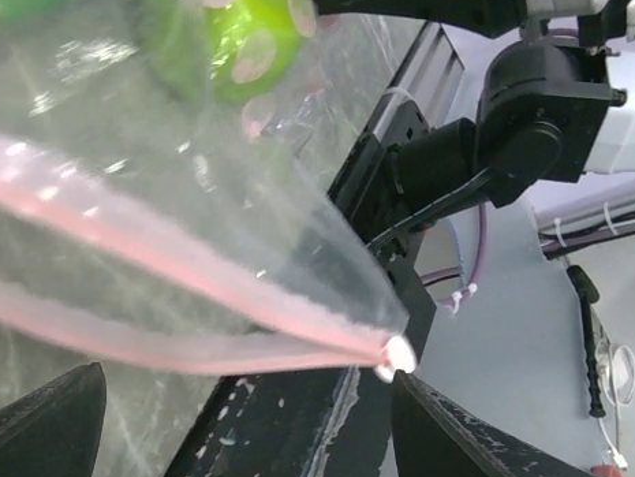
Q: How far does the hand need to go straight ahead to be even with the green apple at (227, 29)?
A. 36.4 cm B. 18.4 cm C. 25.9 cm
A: B
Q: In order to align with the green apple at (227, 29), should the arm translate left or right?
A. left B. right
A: A
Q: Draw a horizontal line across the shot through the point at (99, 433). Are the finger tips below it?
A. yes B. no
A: B
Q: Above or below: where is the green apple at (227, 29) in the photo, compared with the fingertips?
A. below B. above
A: B
